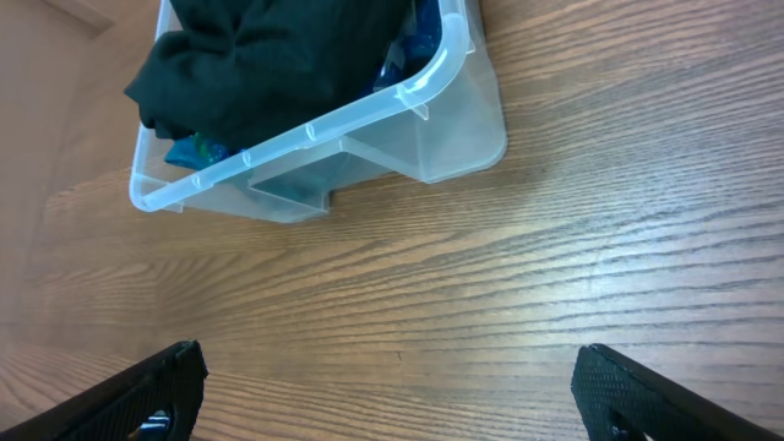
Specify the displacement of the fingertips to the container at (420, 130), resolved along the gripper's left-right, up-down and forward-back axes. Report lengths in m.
0.018m right, 0.021m up, 0.165m forward

